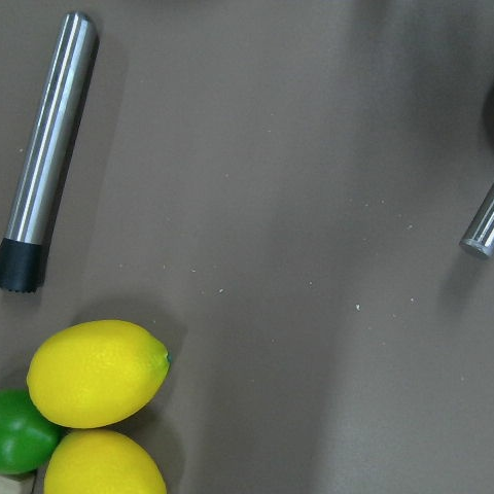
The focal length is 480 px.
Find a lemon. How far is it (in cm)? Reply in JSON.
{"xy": [96, 371], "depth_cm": 28.8}
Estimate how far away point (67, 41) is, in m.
0.341
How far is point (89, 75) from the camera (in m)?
0.361
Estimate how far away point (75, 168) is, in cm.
35.7
